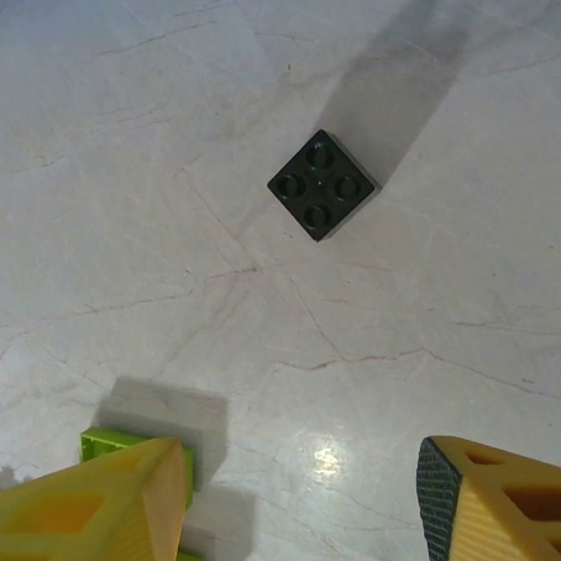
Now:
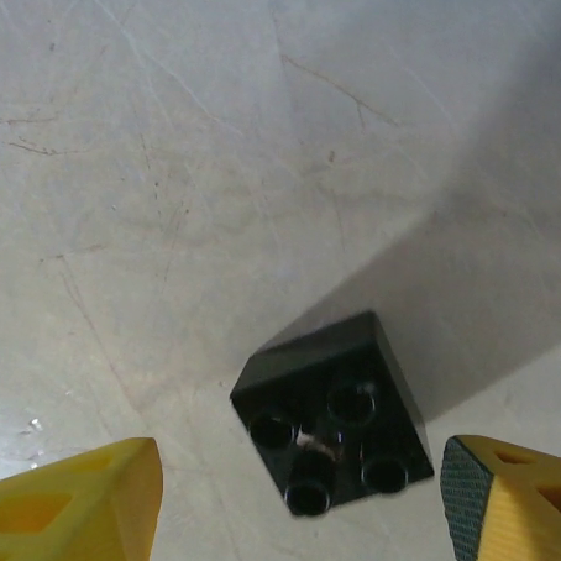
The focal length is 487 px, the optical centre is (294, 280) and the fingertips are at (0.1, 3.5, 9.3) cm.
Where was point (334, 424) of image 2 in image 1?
[314, 175]
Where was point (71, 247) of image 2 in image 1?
[186, 162]
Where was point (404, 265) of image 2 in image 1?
[340, 104]
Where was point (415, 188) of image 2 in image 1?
[332, 65]
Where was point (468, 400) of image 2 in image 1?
[399, 165]
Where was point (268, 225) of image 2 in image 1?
[271, 112]
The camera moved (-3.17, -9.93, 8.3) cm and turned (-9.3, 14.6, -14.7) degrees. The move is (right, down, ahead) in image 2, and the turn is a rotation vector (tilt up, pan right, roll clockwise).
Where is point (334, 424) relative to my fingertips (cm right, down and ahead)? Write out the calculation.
Same point in image 1: (314, 175)
Lens distortion: small
Corrected for the turn = (314, 175) rotated by (9.3, -14.6, 14.7) degrees = (226, 79)
Shift in y = 79 − 424 = -345 px
Pixels from centre = 79 − 280 = -201 px
Depth = (focal length × move down − pixels from centre × move ahead) / shift = (487 × (-9.93) − (-201) × 8.3) / (-345) = (-4835.91 − (-1668.3)) / (-345) = -3167.61 / (-345) = 9.2 cm
Right of the camera = (x − centre x) × depth / focal length = (334 − 294) × 9.2 / 487 = 0.8 cm
Down from the camera = (y − centre y) × depth / focal length = (424 − 280) × 9.2 / 487 = 2.7 cm
Offset = (right, down, depth) − fingertips = (0.8, 2.7, 9.2) − (0.1, 3.5, 9.3) = (0.7, -0.8, -0.1) cm
Between the fingers? yes
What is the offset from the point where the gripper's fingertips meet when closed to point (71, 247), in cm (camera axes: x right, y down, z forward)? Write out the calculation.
Same point in image 1: (186, 162)
Lens distortion: small
Corrected for the turn = (186, 162) rotated by (9.3, -14.6, 14.7) degrees = (86, 14)
Shift in y = 14 − 247 = -233 px
Pixels from centre = 14 − 280 = -266 px
Depth = (focal length × move down − pixels from centre × move ahead) / shift = (487 × (-9.93) − (-266) × 8.3) / (-233) = (-4835.91 − (-2207.8)) / (-233) = -2628.11 / (-233) = 11.3 cm
Right of the camera = (x − centre x) × depth / focal length = (71 − 294) × 11.3 / 487 = -5.2 cm
Down from the camera = (y − centre y) × depth / focal length = (247 − 280) × 11.3 / 487 = -0.8 cm
Offset = (right, down, depth) − fingertips = (-5.2, -0.8, 11.3) − (0.1, 3.5, 9.3) = (-5.3, -4.3, 2.0) cm
Between the fingers? no
